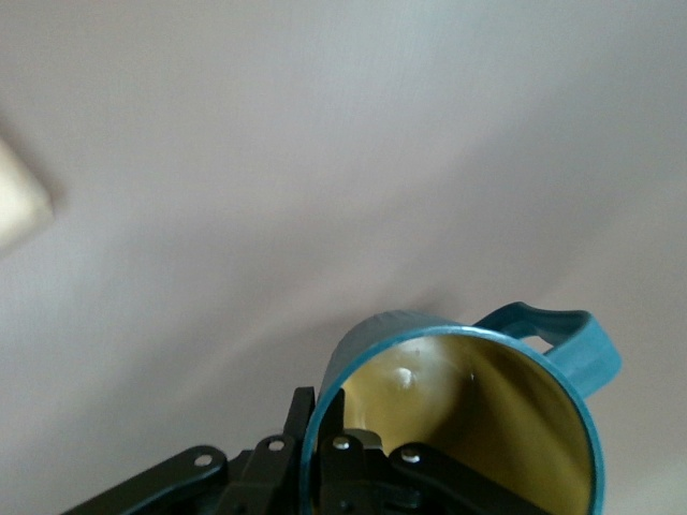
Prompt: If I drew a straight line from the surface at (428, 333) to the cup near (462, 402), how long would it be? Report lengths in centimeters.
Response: 8.2

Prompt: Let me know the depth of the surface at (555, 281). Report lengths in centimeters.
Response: 25.8

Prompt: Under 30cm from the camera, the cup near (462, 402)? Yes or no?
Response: Yes.

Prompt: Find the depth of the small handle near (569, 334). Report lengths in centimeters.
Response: 14.4

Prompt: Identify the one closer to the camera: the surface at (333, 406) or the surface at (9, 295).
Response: surface at (333, 406)

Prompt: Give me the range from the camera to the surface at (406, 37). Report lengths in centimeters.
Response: 21.7

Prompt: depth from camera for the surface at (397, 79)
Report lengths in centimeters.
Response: 22.1

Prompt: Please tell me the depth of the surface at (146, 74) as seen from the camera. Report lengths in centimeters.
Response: 20.6

